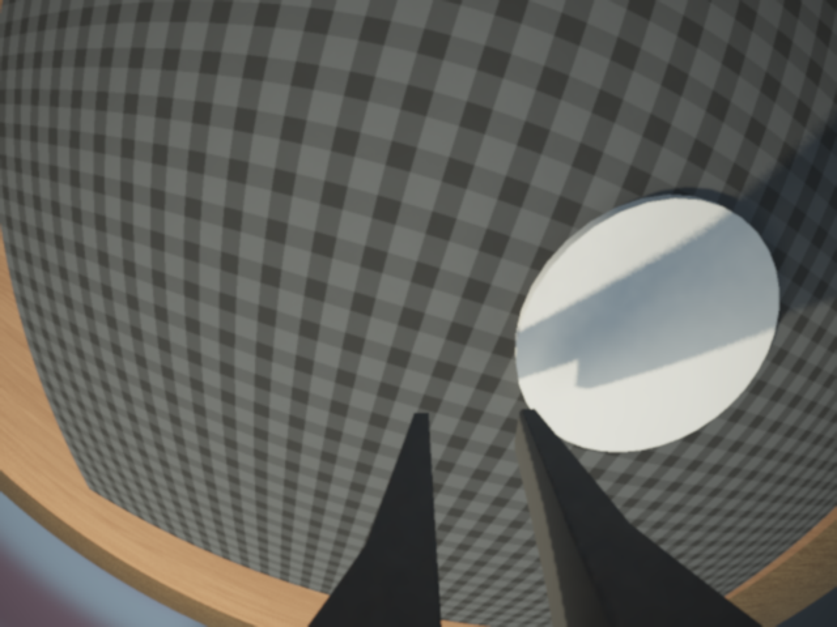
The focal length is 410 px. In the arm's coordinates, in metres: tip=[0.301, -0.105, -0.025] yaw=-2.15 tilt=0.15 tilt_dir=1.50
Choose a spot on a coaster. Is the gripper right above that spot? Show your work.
Coaster: at (646, 323)
Going straight down, the gripper lands at: (474, 383)
Error right in the picture ~ 0.047 m
Error up in the picture ~ 0.026 m
Picture right, in the arm's axes = (cos(yaw), sin(yaw)) = (cos(-2.15), sin(-2.15)) = (-0.547, -0.837)
Picture up, in the arm's axes = (-sin(yaw), cos(yaw)) = (0.837, -0.547)
Move = error right * picture right + error up * picture up = 0.047 * (-0.547, -0.837) + 0.026 * (0.837, -0.547) = (-0.004, -0.054) m
New position = tip + move = (0.301, -0.105) + (-0.004, -0.054) = (0.297, -0.159) m
Distance to move = sqrt((-0.004)**2 + (-0.054)**2) = 0.054 m
Lined up (within 0.02 m)? 0.054 >= 0.02, so no
